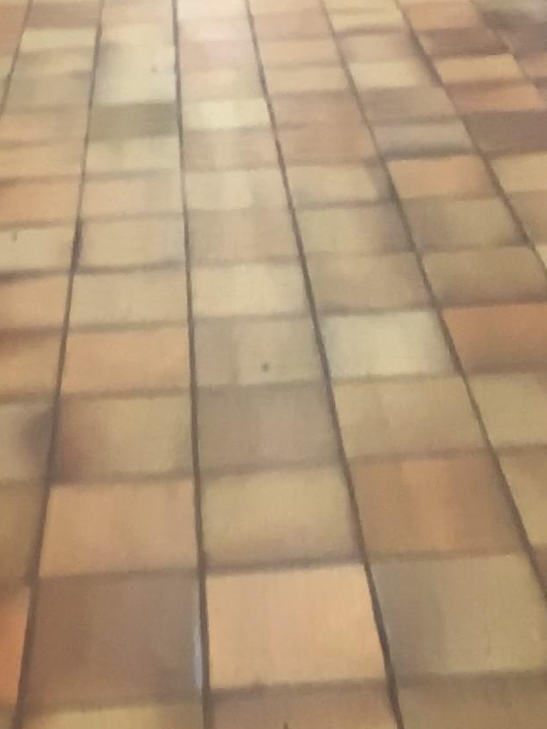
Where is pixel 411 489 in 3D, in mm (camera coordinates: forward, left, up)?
(2311, -222, -200)

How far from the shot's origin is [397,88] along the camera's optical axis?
12.9 feet

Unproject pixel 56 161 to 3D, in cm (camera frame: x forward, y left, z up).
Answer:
(355, 55, 52)

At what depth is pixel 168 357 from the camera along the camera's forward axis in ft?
8.83

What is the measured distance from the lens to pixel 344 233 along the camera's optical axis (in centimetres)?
314

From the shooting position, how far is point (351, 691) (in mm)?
1924

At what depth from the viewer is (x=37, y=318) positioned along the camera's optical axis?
2.83m

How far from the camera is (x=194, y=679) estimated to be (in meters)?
1.95

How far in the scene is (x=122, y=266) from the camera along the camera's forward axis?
303 cm

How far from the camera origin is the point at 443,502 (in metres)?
2.28

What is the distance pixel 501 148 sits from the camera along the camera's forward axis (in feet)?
11.6

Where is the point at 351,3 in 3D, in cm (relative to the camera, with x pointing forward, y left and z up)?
(460, -26, 119)
